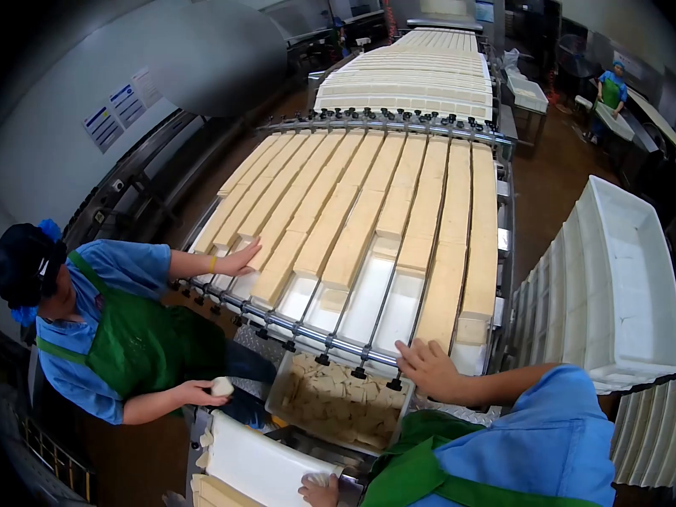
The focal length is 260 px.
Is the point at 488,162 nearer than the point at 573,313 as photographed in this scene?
No

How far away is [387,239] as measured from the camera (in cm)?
72.5

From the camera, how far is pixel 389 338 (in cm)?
59.7

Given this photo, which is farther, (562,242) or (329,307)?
(562,242)

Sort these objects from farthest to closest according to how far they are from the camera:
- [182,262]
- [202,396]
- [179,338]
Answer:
[182,262]
[179,338]
[202,396]

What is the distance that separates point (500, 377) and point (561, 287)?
652mm

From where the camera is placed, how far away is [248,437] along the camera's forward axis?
577 mm

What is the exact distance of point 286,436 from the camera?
1113mm

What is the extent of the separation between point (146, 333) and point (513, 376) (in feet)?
2.82

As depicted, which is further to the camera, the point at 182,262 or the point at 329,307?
the point at 182,262

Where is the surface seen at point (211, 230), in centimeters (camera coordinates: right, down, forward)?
(-49.7, -9.4, 93.0)

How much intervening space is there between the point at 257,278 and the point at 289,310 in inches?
5.65

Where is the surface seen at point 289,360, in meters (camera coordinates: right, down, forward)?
(-0.262, 0.561, 1.268)

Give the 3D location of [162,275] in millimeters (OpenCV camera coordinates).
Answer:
(-547, 61, 670)

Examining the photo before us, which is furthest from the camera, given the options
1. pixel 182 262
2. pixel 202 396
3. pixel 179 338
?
pixel 182 262

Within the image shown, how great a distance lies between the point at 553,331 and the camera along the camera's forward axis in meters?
0.68

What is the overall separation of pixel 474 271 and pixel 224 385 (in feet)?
2.32

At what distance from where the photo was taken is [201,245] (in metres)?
0.90

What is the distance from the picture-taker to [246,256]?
0.78 metres

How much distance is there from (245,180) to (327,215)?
48.5 cm

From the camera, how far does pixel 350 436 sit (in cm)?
100.6

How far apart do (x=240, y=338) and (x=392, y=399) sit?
1.12m

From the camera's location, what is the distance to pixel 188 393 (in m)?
0.53
